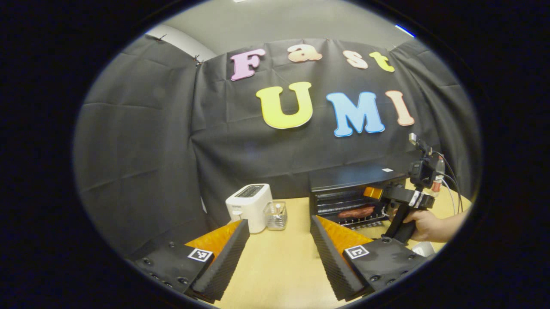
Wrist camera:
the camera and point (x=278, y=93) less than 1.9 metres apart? Yes
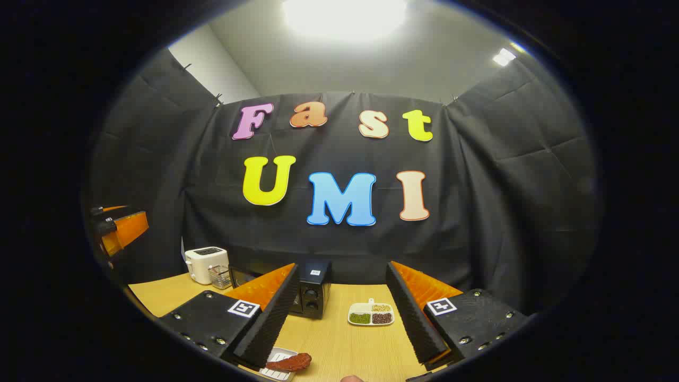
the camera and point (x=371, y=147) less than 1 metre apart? Yes
